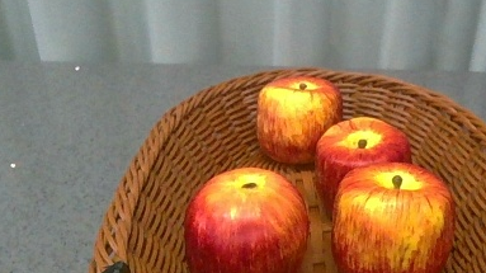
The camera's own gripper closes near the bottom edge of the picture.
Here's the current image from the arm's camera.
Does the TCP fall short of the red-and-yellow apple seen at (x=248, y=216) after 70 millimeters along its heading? Yes.
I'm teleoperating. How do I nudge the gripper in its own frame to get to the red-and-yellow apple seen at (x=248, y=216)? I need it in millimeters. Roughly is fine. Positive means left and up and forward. (+31, -82, +131)
